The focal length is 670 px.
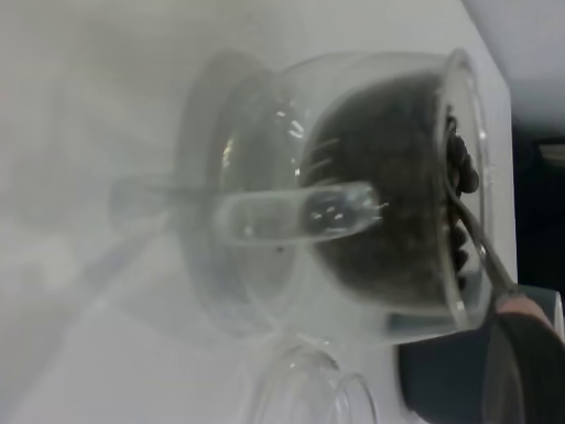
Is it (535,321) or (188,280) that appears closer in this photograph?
(535,321)

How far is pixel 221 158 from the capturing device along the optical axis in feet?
0.767

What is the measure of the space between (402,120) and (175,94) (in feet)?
0.236

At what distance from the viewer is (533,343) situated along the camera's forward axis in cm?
11.0

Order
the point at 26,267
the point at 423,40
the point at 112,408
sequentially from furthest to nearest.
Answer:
the point at 423,40, the point at 112,408, the point at 26,267

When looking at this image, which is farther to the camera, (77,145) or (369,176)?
(369,176)

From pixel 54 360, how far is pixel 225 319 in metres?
0.078

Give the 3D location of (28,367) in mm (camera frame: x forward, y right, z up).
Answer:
(159, -58, -36)

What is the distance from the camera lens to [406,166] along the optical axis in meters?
0.189

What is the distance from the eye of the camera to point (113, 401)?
0.184 m

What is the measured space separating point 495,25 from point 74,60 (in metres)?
0.663

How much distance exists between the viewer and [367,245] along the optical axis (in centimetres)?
20.0

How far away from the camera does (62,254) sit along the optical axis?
16.9 centimetres

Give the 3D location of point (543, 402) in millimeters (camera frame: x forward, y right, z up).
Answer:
(93, 36, -26)

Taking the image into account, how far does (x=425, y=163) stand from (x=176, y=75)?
0.084 metres

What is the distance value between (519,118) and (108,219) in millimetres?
1017

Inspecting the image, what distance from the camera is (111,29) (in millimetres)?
188

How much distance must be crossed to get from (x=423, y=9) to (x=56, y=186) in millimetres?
402

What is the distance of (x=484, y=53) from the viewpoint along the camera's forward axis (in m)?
0.760

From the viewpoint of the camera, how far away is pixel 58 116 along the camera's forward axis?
16.9 cm

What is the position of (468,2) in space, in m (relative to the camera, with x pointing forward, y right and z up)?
(0.690, 0.191, 0.215)

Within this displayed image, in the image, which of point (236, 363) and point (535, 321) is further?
point (236, 363)

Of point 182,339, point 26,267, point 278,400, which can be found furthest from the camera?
point 278,400
